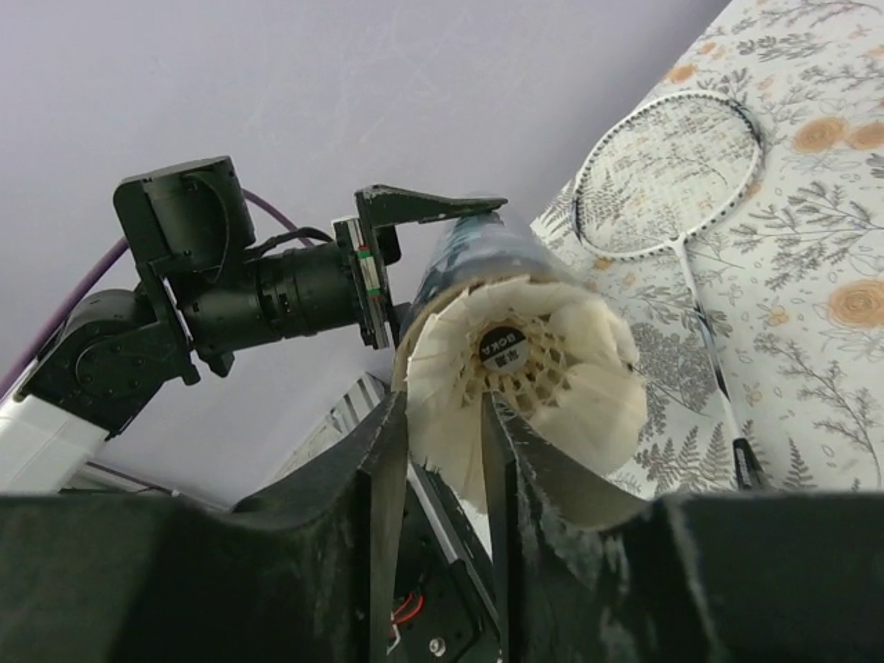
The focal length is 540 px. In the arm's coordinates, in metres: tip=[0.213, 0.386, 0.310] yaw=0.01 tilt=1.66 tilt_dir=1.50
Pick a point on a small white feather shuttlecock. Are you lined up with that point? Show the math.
Small white feather shuttlecock: at (544, 344)
Going straight down, the gripper lands at: (441, 407)
Gap right in the image ≈ 0.023 m
Gap up in the image ≈ 0.026 m
Image right, in the arm's axes = (cos(yaw), sin(yaw)) = (cos(0.01), sin(0.01)) = (1.000, 0.010)
Image up, in the arm's axes = (-sin(yaw), cos(yaw)) = (-0.010, 1.000)
Move = gap right · image right + gap up · image up = 0.023 · (1.000, 0.010) + 0.026 · (-0.010, 1.000) = (0.023, 0.026) m
New position = tip + move = (0.213, 0.386) + (0.023, 0.026) = (0.236, 0.412) m
Length of the move = √(0.023² + 0.026²) = 0.035 m
Lined up (within 0.02 m)? 0.035 ≥ 0.02, so no
